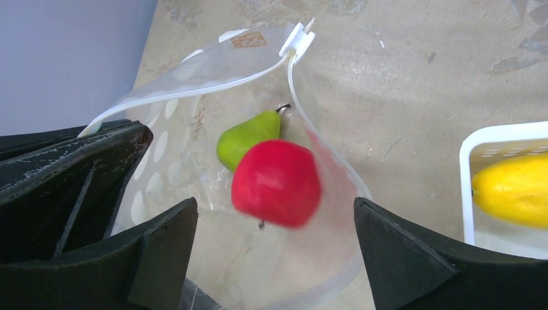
Operator: Which way would you flick the red fruit near [276, 185], left or right from the camera's view, to widen its gap to the yellow fruit near [510, 183]?
Robot: Left.
Operator: If this photo is mirrored horizontally, which side of the red fruit near [276, 185] will the yellow fruit near [510, 183] be on, right or left?
Robot: Left.
